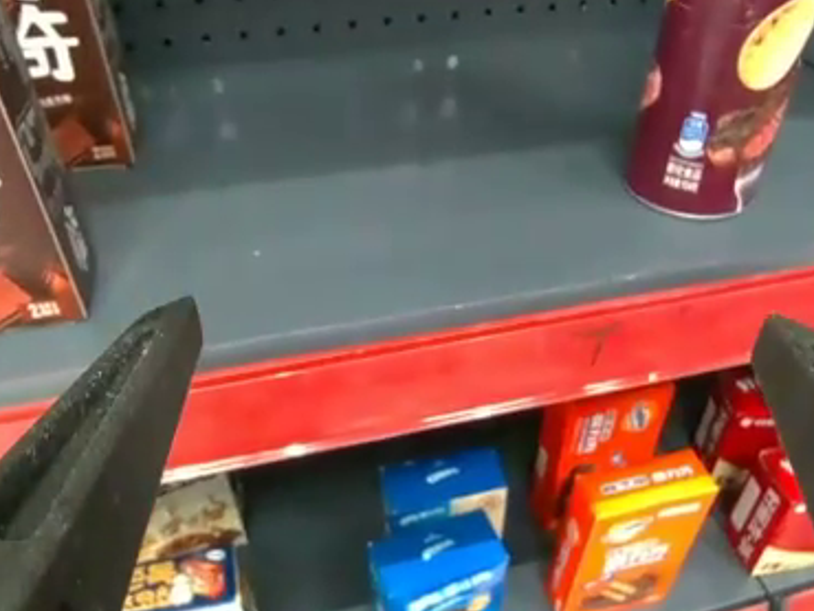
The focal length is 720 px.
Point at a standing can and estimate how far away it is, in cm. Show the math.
Position in the image: (718, 100)
Edge pixels: (653, 68), (788, 99)
Size in the image = sqrt((788 - 653)^2 + (99 - 68)^2) = 139 px
Actual size ≈ 6.1 cm
Depth = focal length * actual size / size in the image = 720 * 6.1 / 139 = 31.6 cm
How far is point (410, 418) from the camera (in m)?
0.304
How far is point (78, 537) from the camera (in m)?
0.081
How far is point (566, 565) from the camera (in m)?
0.596
